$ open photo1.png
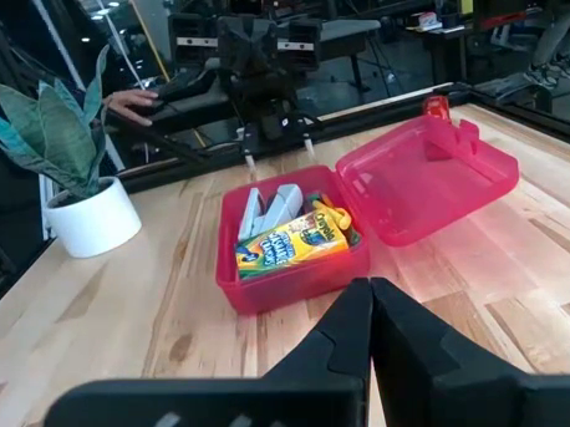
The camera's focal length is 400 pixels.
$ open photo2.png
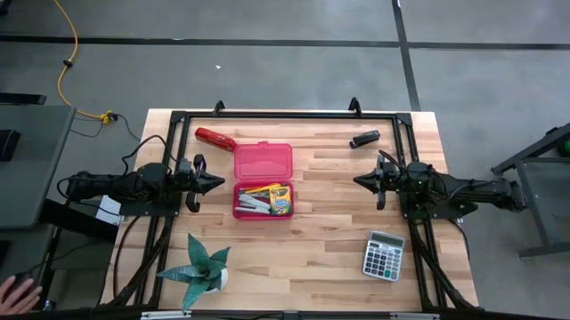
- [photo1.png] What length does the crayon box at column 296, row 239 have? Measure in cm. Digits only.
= 9.2
